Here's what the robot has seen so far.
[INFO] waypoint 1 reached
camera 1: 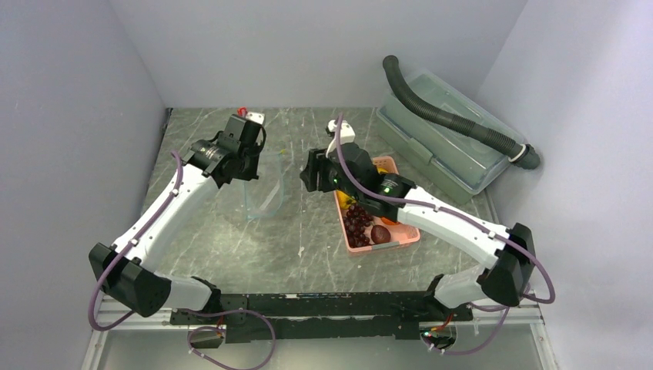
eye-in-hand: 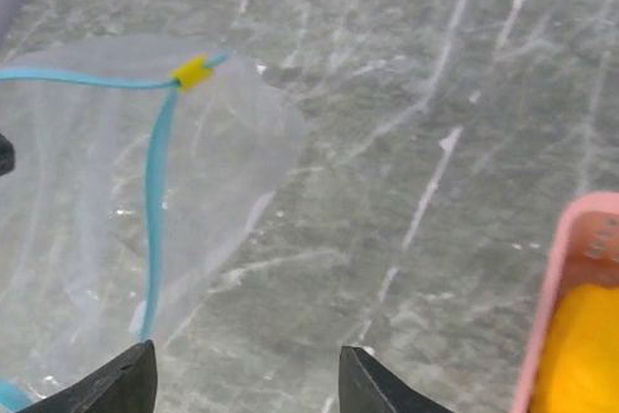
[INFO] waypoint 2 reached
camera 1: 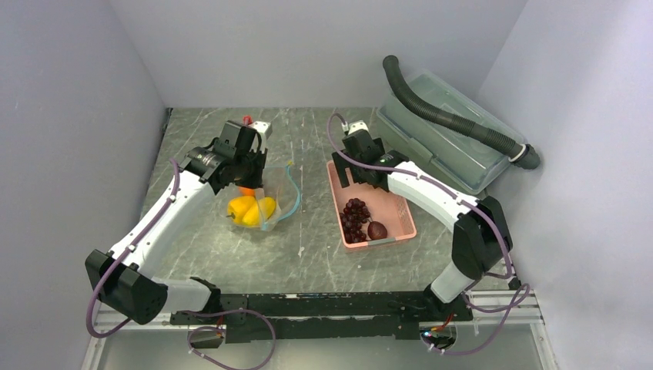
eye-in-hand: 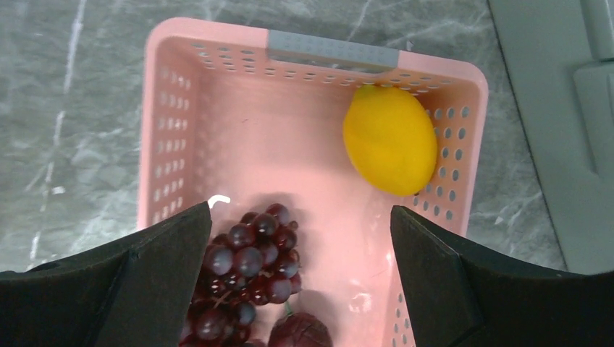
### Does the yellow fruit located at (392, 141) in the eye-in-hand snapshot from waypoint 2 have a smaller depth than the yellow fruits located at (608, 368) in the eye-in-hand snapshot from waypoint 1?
yes

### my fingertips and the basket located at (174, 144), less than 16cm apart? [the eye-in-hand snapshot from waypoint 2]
yes

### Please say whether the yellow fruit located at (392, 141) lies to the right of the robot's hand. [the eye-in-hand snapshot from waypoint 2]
yes

